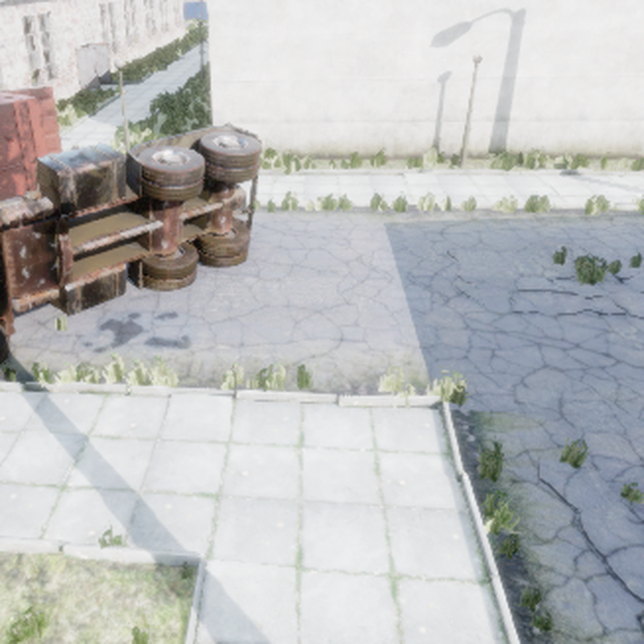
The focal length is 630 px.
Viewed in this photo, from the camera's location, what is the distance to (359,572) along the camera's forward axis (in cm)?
708

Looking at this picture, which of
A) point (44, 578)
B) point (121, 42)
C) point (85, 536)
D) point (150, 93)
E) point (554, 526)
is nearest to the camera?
point (44, 578)

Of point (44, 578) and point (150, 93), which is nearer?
point (44, 578)

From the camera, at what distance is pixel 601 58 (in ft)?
67.2

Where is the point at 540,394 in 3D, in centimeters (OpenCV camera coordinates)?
(320, 108, 1019)

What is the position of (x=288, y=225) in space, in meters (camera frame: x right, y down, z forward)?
(-0.94, -2.49, 16.13)

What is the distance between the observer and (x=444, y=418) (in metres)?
9.46

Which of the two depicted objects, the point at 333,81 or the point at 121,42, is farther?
the point at 121,42

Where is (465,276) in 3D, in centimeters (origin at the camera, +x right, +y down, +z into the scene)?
(287, -96, 1369)

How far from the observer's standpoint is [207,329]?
37.3 ft

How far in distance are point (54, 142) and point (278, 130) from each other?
7525mm

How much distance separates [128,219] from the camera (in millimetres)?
12047

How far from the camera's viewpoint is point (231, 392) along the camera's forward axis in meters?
9.53

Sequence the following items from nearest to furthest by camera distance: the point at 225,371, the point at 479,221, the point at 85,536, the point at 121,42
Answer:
the point at 85,536, the point at 225,371, the point at 479,221, the point at 121,42

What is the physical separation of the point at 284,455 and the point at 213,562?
78.8 inches

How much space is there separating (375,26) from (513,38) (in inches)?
165

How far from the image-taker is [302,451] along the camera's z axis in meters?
8.69

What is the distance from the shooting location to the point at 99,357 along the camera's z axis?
34.1ft

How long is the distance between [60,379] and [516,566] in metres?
7.00

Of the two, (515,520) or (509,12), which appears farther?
(509,12)

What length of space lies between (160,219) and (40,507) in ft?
21.1

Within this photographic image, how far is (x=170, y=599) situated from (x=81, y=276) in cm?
684

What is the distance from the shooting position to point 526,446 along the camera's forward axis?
9119mm
